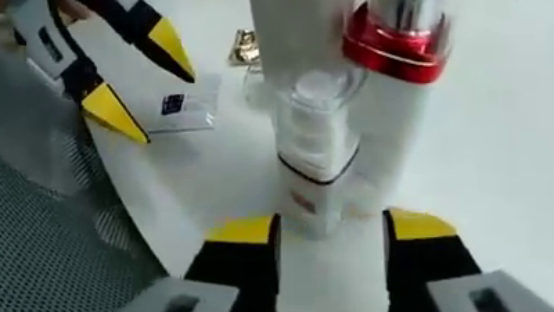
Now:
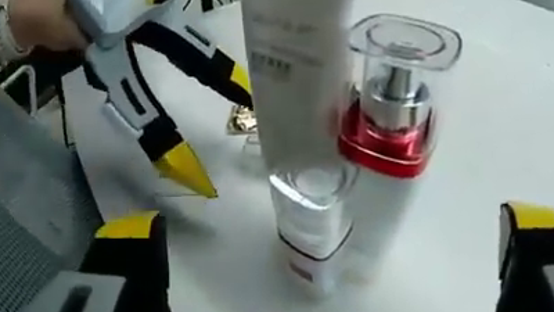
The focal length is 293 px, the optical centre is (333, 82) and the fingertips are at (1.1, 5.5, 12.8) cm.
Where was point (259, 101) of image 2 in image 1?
[258, 10]
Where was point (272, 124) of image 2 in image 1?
[272, 33]
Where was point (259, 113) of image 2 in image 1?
[259, 25]
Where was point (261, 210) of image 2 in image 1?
[260, 140]
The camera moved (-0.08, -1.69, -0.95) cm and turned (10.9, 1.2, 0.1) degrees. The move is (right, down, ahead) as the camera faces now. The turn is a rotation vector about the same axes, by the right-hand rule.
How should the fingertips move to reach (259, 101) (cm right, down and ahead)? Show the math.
Same point in image 1: (258, 10)
Lens distortion: too large to triangulate
Estimated depth ≈ 13.5 cm
Right of the camera = (x - centre x) × depth / focal length = (259 - 333) × 13.5 / 293 = -3.4 cm
Down from the camera = (y - centre y) × depth / focal length = (101 - 82) × 13.5 / 293 = 0.9 cm
From the fingertips = (right, down, depth) - fingertips = (-3.4, 0.9, 13.5) - (1.1, 5.5, 12.8) = (-4.5, -4.6, 0.7) cm
Would the fingertips close on that exact spot? no
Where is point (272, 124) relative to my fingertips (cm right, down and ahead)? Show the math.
Same point in image 1: (272, 33)
Lens distortion: small
Without the rotation = (272, 33) rotated by (-10.9, -1.2, -0.1) degrees = (266, 89)
Disparity in y = 89 - 124 = -35 px
Pixels from centre = 89 - 82 = 7 px
Depth = (focal length × move down - pixels from centre × move ahead) / disparity = (293 × (-1.69) - 7 × (-0.95)) / (-35) = (-495.17 - (-6.65)) / (-35) = -488.52 / (-35) = 14.0 cm
Right of the camera = (x - centre x) × depth / focal length = (272 - 333) × 14.0 / 293 = -2.9 cm
Down from the camera = (y - centre y) × depth / focal length = (124 - 82) × 14.0 / 293 = 2.0 cm
From the fingertips = (right, down, depth) - fingertips = (-2.9, 2.0, 14.0) - (1.1, 5.5, 12.8) = (-4.0, -3.5, 1.2) cm
Would the fingertips close on that exact spot? no
